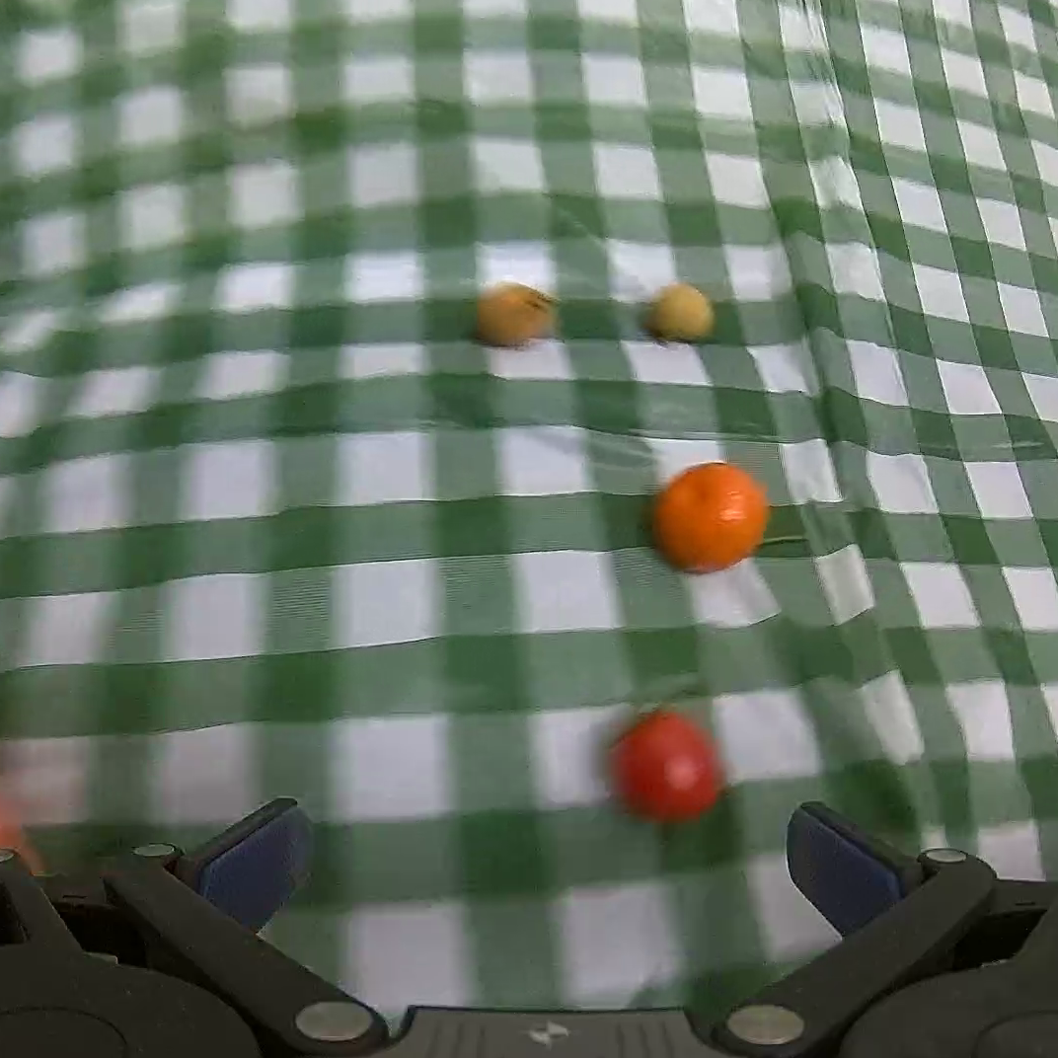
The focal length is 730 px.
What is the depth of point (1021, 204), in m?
0.327
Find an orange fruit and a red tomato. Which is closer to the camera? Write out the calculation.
Orange fruit: at (713, 511), depth ≈ 24.1 cm
Red tomato: at (663, 761), depth ≈ 20.6 cm
Depths: 20.6 < 24.1
Closer to the camera: red tomato
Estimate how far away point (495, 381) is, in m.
0.287
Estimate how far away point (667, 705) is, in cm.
23.3
